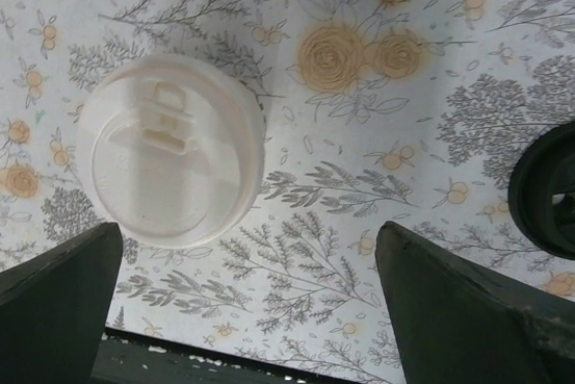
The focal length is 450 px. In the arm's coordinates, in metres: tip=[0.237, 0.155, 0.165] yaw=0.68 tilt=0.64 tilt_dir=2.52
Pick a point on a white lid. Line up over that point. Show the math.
White lid: at (172, 128)
Spot straight below the gripper: (296, 136)
Offset right in the picture ≈ -0.041 m
Offset up in the picture ≈ 0.024 m
Picture right, in the arm's axes = (cos(yaw), sin(yaw)) = (cos(0.68), sin(0.68)) = (0.778, 0.629)
Picture up, in the arm's axes = (-sin(yaw), cos(yaw)) = (-0.629, 0.778)
Move = offset right * picture right + offset up * picture up = -0.041 * (0.778, 0.629) + 0.024 * (-0.629, 0.778) = (-0.047, -0.007) m
New position = tip + move = (0.237, 0.155) + (-0.047, -0.007) = (0.190, 0.148) m
Length of the move = sqrt((-0.047)^2 + (-0.007)^2) = 0.048 m
Lined up before moving (within 0.02 m)? 0.048 >= 0.02, so no
